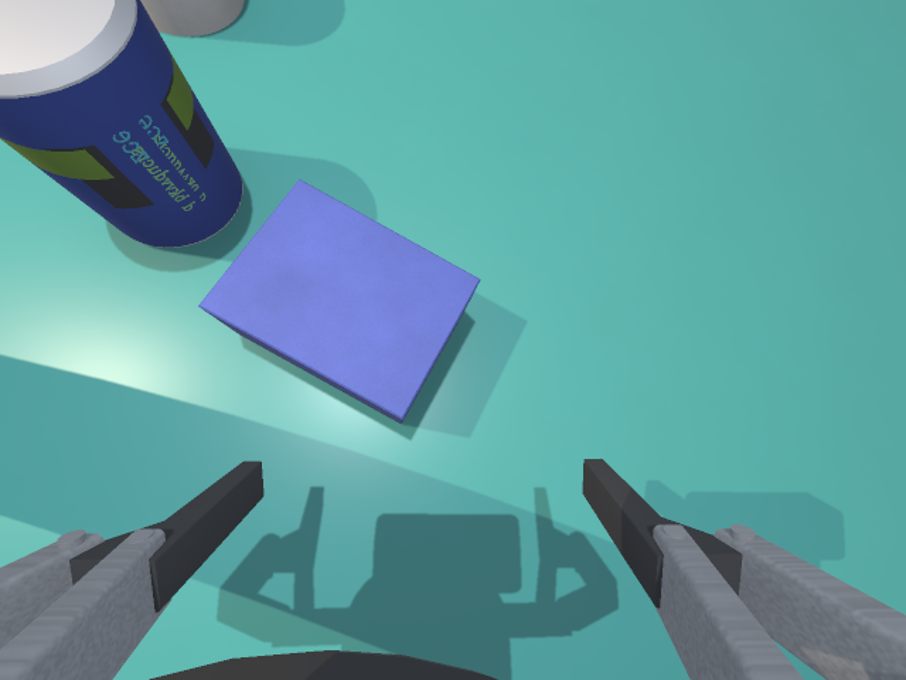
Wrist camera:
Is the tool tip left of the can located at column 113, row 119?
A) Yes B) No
B
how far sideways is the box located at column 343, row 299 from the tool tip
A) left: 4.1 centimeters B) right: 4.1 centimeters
A
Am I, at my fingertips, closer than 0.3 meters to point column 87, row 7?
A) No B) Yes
B
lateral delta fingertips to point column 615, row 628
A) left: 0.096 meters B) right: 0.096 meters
B
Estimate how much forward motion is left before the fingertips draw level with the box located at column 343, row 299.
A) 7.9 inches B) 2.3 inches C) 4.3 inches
B
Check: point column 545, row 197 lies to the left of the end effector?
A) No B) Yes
A
